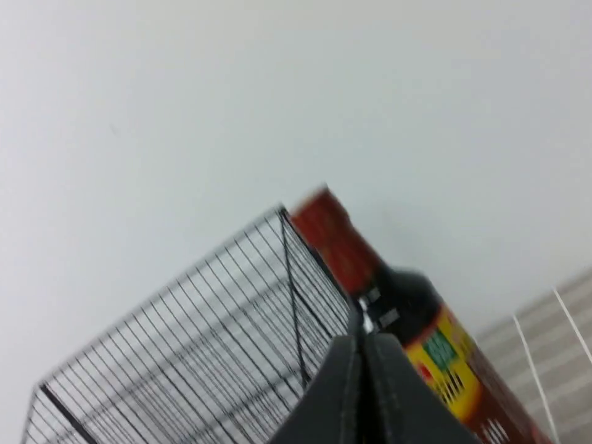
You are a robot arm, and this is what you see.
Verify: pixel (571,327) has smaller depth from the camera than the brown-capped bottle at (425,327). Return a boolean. false
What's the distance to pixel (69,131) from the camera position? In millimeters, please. ~586 mm
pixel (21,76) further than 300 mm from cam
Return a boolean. true
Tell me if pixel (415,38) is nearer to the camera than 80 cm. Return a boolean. true
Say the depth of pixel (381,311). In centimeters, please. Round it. ~34 cm
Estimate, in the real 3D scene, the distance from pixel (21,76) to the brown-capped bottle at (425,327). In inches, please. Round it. ~18 in
